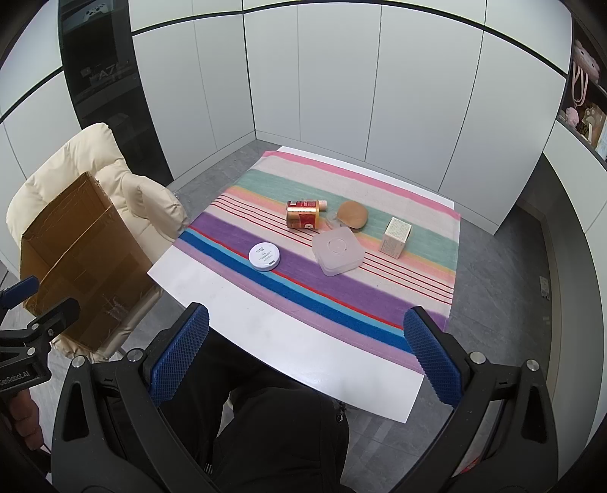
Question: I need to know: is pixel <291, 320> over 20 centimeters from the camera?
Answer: yes

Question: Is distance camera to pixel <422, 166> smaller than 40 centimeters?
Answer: no

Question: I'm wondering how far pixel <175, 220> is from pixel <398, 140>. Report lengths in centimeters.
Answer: It comes to 109.2 centimeters.

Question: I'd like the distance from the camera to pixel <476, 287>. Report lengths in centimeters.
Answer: Around 84.0 centimeters.

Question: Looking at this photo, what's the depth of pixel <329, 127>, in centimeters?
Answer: About 126.9 centimeters from the camera.

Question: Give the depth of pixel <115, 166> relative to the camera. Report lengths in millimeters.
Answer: Around 529 millimeters.

